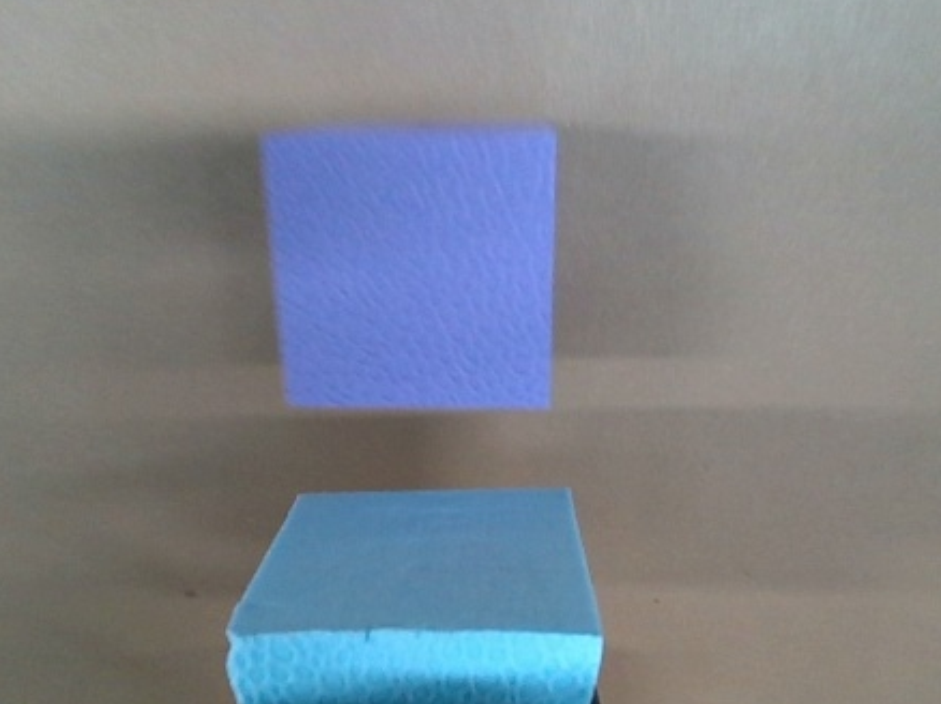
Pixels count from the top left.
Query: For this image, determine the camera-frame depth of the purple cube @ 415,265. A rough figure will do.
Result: Approximately 19 centimeters.
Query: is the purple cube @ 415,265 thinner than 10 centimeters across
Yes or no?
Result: Yes.
